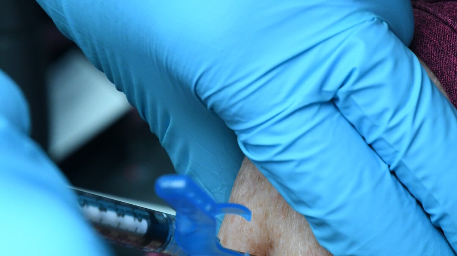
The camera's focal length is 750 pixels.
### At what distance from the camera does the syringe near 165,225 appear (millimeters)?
203 mm

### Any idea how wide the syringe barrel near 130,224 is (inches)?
0.4 in

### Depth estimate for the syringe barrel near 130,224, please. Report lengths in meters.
0.194 m

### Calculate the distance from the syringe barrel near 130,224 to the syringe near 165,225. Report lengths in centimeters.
1.2 cm

